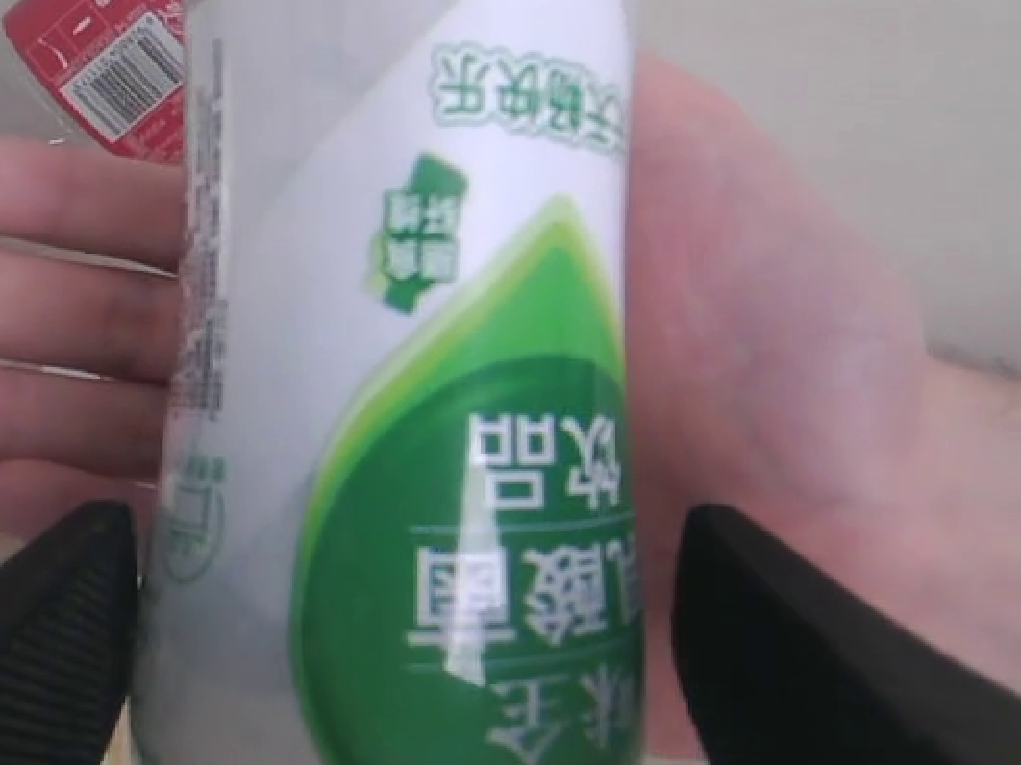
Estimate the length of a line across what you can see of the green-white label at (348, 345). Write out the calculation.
True size ≈ 4.9 cm
Opposite edges: (184, 345), (624, 346)
Size in pixels = sqrt((624 - 184)^2 + (346 - 345)^2) = 440 px
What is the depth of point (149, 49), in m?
0.26
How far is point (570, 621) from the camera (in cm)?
9.3
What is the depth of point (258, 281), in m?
0.10
